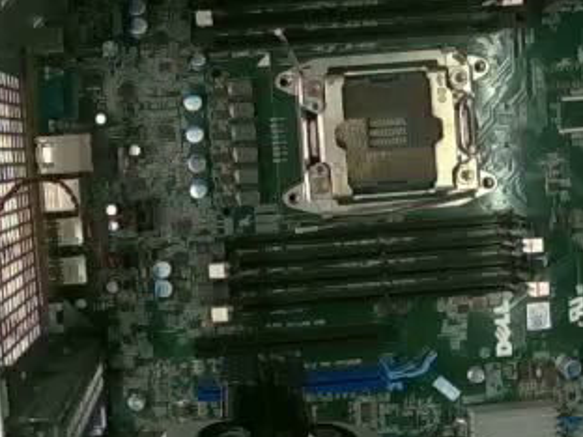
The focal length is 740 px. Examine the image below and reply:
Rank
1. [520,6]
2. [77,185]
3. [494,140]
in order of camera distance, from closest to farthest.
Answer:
[77,185], [520,6], [494,140]

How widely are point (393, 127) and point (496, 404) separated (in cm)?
14.3

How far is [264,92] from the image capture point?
13.76 inches

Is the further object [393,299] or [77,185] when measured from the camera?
[393,299]

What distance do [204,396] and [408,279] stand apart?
0.370ft

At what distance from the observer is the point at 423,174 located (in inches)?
14.08

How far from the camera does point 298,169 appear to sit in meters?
0.354

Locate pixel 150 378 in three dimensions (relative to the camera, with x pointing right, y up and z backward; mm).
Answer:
(-68, -77, -358)

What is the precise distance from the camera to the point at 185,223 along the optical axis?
351 mm

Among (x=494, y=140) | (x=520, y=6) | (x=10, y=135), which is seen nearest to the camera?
(x=10, y=135)

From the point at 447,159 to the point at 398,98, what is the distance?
37 mm

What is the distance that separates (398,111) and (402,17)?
45 mm

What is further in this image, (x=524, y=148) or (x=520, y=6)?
(x=524, y=148)

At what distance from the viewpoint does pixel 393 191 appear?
358mm

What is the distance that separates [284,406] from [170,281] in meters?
0.225

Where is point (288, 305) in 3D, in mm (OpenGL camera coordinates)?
(-2, -41, -359)

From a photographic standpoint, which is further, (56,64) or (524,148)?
(524,148)

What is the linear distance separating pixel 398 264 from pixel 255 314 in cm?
7.3

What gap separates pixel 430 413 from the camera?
0.373 meters

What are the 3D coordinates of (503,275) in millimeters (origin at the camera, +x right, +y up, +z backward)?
(101, -27, -366)

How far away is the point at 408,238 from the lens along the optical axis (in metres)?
0.361

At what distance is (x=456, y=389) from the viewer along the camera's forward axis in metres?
0.373

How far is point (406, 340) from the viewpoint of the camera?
1.208 feet
